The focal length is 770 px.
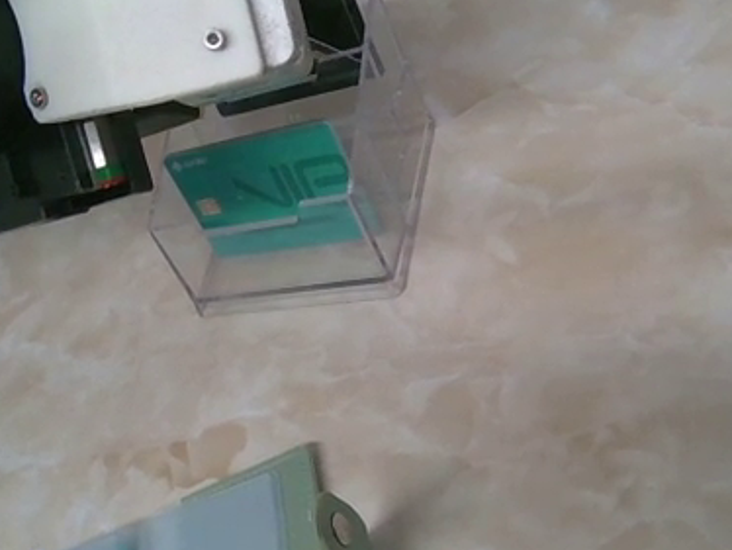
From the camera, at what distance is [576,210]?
0.29m

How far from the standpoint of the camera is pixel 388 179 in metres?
0.32

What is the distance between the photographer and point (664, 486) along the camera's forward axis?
0.726 ft

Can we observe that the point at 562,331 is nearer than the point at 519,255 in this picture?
Yes

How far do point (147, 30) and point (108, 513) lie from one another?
206 mm

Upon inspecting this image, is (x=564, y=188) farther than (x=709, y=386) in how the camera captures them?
Yes

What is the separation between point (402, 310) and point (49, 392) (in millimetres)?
191

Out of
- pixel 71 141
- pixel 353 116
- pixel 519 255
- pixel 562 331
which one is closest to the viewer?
pixel 71 141

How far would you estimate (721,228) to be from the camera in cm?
25.7

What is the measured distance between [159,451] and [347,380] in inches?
3.57

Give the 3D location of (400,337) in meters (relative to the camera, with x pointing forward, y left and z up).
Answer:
(0.299, -0.014, -0.024)

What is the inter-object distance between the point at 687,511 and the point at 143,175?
0.19 metres

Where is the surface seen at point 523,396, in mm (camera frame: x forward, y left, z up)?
(260, -54, -42)

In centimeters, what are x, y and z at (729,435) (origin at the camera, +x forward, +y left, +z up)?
(22.0, -10.8, -4.8)

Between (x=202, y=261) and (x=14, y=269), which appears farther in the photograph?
(x=14, y=269)

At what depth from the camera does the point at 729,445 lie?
0.716 ft

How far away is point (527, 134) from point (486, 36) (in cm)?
7.2

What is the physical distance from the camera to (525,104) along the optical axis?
1.093ft

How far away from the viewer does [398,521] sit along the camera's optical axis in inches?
10.14

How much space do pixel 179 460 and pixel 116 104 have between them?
6.41 inches

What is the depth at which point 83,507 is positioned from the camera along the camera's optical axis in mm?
333

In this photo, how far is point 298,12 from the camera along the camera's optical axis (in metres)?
0.22

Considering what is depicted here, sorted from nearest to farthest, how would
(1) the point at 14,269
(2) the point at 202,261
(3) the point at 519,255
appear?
(3) the point at 519,255 → (2) the point at 202,261 → (1) the point at 14,269
